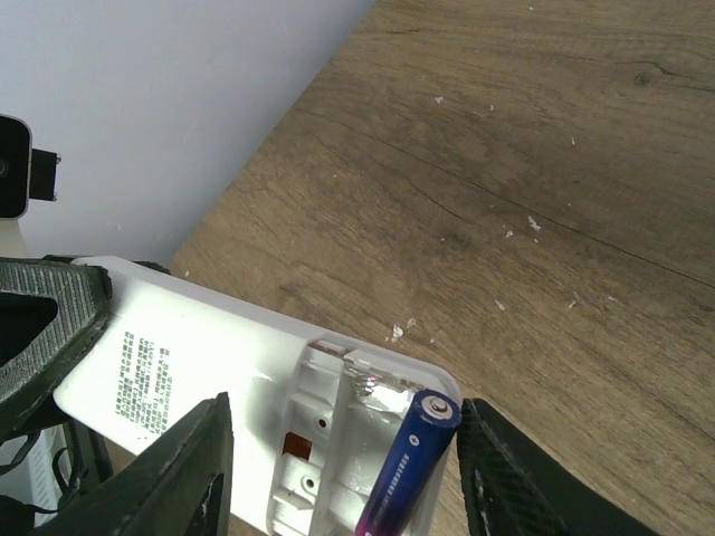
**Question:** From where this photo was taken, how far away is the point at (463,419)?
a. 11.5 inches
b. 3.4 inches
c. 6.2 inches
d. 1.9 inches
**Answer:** b

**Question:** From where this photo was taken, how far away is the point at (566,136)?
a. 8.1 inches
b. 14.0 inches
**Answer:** b

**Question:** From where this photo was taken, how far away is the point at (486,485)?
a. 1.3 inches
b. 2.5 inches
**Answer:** b

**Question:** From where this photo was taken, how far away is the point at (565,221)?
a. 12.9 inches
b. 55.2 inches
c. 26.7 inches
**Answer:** a

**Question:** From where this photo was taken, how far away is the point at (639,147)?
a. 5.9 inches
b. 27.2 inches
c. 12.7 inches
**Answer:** c

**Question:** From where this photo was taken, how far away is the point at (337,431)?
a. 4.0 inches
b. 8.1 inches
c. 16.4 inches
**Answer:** a

